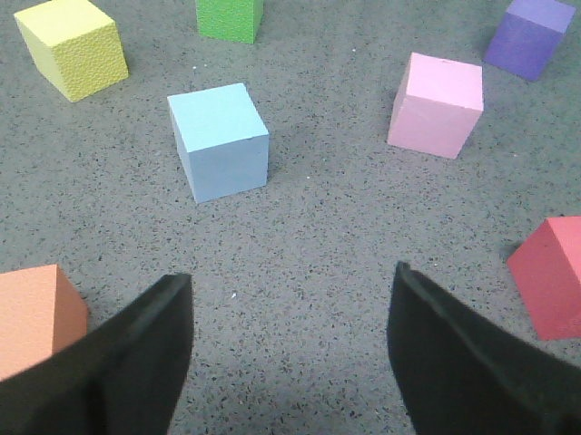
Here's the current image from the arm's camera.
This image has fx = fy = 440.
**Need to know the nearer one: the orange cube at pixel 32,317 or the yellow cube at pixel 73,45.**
The orange cube is nearer.

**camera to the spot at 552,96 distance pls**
Maybe 47.1 centimeters.

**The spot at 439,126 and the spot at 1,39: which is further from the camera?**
The spot at 1,39, it's more distant.

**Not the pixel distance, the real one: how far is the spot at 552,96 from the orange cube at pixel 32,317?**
Straight line: 50.1 centimeters.

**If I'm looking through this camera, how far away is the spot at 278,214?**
35.2 centimeters, roughly.

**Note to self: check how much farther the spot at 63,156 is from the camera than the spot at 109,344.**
Approximately 29.1 centimeters.

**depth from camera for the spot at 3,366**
Close to 21.1 centimeters.

